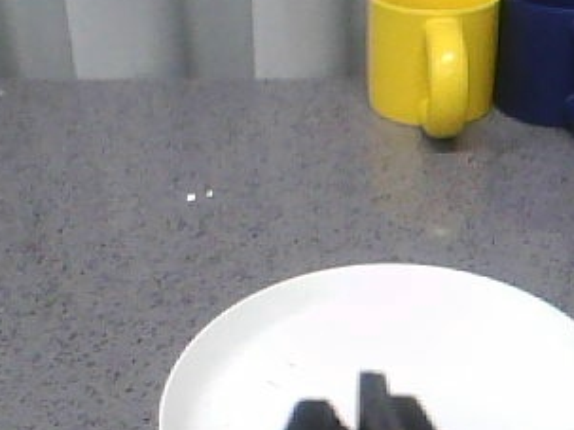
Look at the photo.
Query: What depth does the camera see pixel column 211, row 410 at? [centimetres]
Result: 38.6
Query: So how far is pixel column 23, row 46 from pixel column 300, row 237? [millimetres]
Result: 333
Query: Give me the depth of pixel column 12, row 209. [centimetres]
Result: 54.9
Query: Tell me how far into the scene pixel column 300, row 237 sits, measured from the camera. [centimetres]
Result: 50.7
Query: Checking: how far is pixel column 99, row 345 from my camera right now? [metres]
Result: 0.436
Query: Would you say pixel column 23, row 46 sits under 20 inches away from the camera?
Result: no
